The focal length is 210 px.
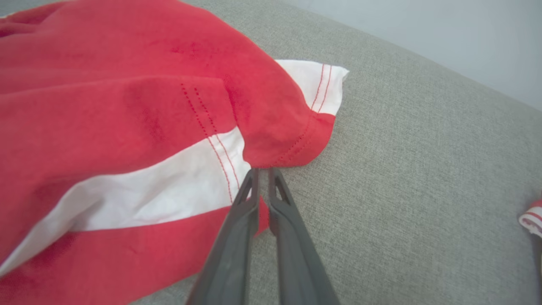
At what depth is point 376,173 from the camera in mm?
137

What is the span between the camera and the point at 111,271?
90 mm

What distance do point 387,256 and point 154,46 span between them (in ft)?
0.57

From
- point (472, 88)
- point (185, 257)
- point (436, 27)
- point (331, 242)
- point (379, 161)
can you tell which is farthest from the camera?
point (436, 27)

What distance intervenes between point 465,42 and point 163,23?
0.40 metres

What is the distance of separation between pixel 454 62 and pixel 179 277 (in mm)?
456

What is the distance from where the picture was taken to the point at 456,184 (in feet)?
0.45

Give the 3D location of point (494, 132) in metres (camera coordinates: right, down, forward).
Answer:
(0.186, -0.029, 0.164)

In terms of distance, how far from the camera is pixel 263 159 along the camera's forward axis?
116 mm

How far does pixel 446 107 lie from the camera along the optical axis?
17.1 cm

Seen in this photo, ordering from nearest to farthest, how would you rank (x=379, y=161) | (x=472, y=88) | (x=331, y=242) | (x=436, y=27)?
(x=331, y=242) < (x=379, y=161) < (x=472, y=88) < (x=436, y=27)

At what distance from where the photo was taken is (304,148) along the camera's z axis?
0.12 m

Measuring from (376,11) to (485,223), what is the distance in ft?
1.09

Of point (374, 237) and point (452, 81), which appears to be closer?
point (374, 237)

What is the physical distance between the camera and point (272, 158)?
0.12 m

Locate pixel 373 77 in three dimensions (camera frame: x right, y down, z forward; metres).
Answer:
(0.089, -0.078, 0.178)

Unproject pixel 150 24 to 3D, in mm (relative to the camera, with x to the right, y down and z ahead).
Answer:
(-67, -79, 112)

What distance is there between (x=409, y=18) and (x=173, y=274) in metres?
0.42

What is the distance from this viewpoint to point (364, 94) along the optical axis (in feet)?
0.55

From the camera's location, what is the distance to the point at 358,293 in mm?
108

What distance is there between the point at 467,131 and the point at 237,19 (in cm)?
22.5

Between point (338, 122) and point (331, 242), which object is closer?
point (331, 242)

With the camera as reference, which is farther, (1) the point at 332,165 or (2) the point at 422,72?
(2) the point at 422,72
